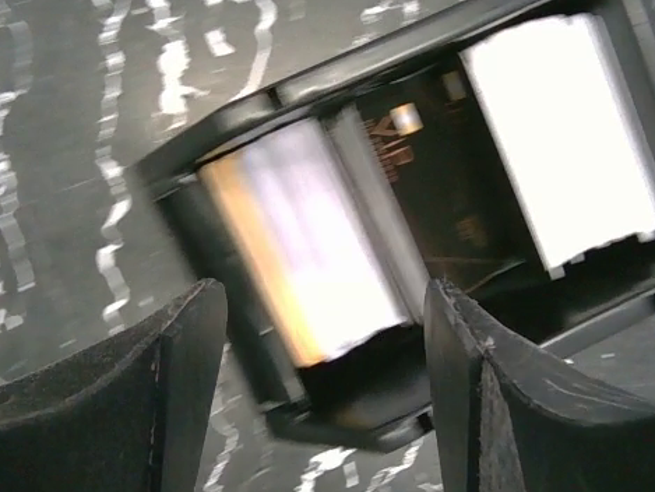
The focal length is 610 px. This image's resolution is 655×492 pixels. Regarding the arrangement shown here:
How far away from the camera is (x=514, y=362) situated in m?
0.088

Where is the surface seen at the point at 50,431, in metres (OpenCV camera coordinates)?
(-0.028, 0.019, 0.064)

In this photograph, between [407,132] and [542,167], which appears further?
[407,132]

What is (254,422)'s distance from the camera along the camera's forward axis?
27.4 centimetres

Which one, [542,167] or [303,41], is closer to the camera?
[542,167]

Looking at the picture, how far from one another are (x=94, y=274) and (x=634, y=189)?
21.6cm

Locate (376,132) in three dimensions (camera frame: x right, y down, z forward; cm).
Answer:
(1.9, -4.4, 23.3)

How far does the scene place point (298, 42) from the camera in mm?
251

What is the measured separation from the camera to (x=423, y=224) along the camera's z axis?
9.70 inches

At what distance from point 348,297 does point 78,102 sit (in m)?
0.134

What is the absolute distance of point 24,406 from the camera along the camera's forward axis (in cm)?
7.4

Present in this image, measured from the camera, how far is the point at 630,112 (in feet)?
0.687

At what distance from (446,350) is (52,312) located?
19.9 cm

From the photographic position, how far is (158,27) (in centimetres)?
24.5

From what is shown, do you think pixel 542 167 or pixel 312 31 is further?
pixel 312 31

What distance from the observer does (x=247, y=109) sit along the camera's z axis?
17.8 cm

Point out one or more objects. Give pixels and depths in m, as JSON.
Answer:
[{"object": "tray", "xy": [430, 37], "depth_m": 0.180}]
